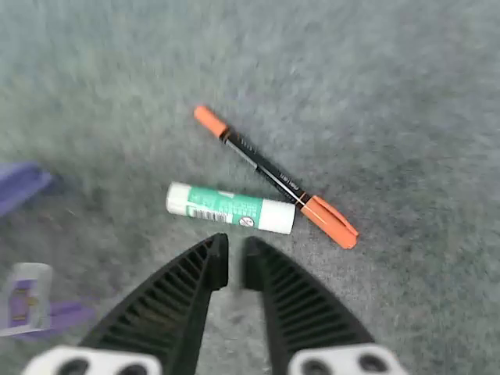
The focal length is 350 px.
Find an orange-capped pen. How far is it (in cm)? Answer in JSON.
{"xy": [274, 176], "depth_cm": 24.8}
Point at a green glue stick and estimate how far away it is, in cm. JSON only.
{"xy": [230, 208], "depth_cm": 23.3}
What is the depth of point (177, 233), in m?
0.245
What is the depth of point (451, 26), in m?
0.282
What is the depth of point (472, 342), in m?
0.222
